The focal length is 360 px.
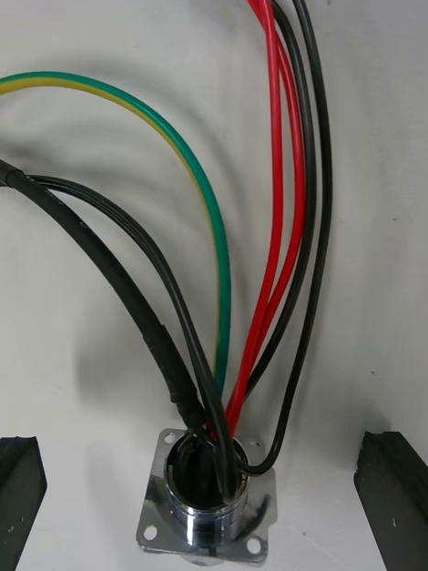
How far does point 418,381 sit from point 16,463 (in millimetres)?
97

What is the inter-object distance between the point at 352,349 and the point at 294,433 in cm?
2.9

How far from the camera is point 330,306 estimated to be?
0.089 meters

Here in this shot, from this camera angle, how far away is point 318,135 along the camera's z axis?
8.2 cm

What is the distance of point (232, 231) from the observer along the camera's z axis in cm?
9.1

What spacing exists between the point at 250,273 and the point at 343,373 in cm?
3.5

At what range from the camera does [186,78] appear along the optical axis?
0.085 metres

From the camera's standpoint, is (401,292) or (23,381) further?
(23,381)

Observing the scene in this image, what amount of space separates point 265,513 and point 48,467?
7.5 cm

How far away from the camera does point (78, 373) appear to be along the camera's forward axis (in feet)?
0.359

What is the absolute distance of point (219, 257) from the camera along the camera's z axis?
8.5cm

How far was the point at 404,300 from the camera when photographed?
8.5cm

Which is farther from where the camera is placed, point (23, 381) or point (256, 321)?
point (23, 381)

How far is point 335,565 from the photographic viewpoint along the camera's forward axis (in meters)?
0.103

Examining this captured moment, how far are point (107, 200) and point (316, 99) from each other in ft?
0.177

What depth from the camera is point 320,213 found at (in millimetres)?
85

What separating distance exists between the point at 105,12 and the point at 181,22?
20 millimetres

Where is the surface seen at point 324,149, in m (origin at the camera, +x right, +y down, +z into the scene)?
(0.025, -0.031, 0.080)

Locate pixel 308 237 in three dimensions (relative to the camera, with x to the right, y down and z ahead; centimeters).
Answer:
(2.2, -1.1, 8.4)

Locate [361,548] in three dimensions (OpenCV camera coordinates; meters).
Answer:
(0.042, 0.075, 0.101)

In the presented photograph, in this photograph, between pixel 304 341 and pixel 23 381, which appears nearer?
pixel 304 341
